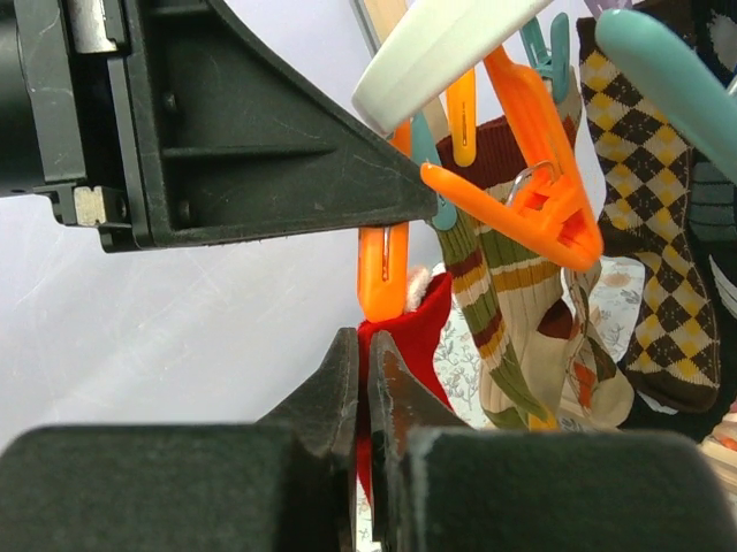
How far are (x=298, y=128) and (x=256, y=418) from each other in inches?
24.62

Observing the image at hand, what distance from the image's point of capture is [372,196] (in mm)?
149

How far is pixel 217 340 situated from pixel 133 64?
1.833 feet

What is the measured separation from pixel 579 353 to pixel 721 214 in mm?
144

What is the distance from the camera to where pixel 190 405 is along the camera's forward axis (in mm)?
640

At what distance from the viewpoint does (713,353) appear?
0.36 metres

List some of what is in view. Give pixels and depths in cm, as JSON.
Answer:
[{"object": "red sock", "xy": [428, 334], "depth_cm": 17.3}]

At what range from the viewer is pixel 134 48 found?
5.00 inches

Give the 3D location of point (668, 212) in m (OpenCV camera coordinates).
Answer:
(0.215, -0.046, 0.356)

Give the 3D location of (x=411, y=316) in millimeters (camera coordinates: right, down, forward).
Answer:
(14, 14, 165)

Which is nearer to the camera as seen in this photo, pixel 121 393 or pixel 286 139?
pixel 286 139

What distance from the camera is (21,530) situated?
3.0 cm

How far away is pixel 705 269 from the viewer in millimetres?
353

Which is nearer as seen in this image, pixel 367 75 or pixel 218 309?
pixel 367 75

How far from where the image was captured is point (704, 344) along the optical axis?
1.204 ft

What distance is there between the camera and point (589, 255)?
0.479 feet

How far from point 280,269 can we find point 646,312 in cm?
45.1

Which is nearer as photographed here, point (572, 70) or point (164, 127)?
point (164, 127)
